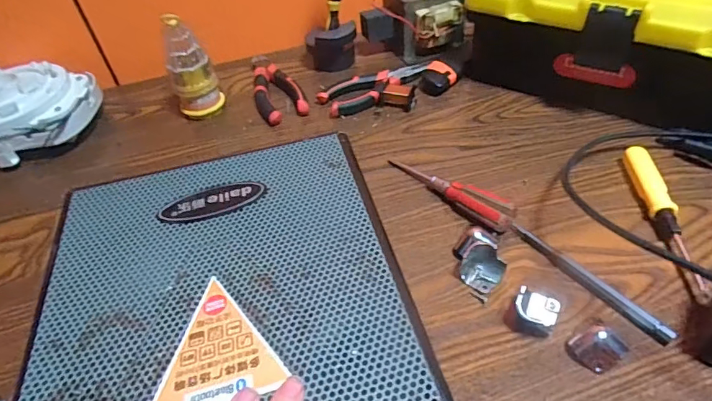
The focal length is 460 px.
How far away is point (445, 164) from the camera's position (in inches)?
18.10

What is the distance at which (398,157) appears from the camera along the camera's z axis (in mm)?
466

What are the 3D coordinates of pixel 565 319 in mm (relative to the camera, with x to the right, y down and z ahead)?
(152, 87, 337)

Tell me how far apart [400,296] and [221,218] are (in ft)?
0.416

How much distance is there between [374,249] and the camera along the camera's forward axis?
0.268 m

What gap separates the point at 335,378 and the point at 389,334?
0.034 m

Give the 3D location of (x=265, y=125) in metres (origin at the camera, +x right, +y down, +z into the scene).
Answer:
(-0.101, -0.084, 0.522)

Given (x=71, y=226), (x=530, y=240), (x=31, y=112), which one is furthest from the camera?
(x=31, y=112)

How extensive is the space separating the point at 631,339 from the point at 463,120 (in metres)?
0.269

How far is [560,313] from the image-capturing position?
341 mm

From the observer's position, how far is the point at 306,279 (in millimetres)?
257

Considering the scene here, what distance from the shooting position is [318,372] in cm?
21.7

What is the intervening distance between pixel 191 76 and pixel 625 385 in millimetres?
471

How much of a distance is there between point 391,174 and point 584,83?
229 mm

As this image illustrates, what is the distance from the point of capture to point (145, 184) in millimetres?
321

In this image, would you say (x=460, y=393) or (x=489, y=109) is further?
(x=489, y=109)

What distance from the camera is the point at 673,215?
1.239ft

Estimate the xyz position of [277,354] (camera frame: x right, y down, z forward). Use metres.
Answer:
(-0.038, 0.075, 0.226)

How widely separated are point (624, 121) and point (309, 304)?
0.398m

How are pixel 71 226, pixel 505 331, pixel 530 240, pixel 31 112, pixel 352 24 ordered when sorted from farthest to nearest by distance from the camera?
pixel 352 24
pixel 31 112
pixel 530 240
pixel 505 331
pixel 71 226

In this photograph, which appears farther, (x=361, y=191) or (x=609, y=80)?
(x=609, y=80)

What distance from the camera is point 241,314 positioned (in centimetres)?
24.5

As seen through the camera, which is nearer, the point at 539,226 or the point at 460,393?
the point at 460,393
